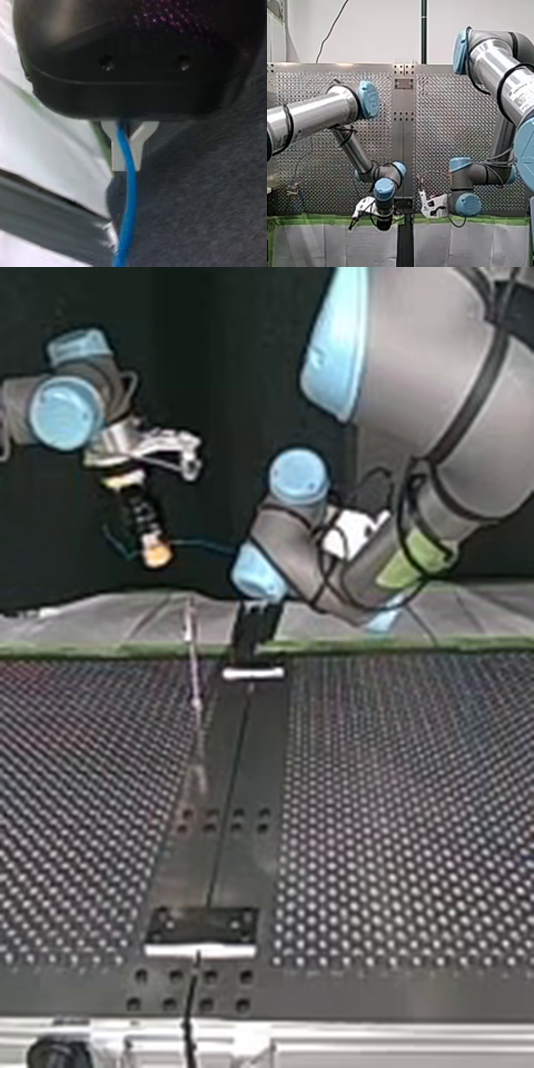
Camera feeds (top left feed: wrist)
- Point column 8, row 76 and point column 236, row 202: distance in inches?
= 15.0
- which is deeper point column 1, row 202 or point column 236, row 202
= point column 236, row 202
- How far into the scene is point column 17, row 107, counting from the camera in inches?
= 19.1
- Estimate, in the real 3D scene, the distance from point column 256, row 140 to point column 17, row 107. In inches, please.
= 13.4
- Q: distance between point column 263, row 150 and point column 1, row 202 in inches?
= 13.3
- Point column 8, row 76 — depth in inches?
= 20.4
- How far does point column 263, row 150 lie from the point of view of this shot in inches?
= 18.4
- Where along the depth axis is point column 184, row 156, counting from the camera in inches?
= 20.8
